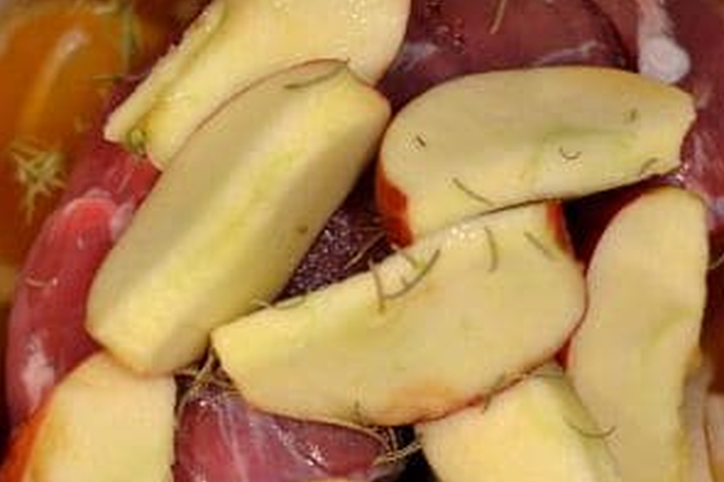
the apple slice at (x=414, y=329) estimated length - 6.7 cm
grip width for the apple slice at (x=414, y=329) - 3.1 cm
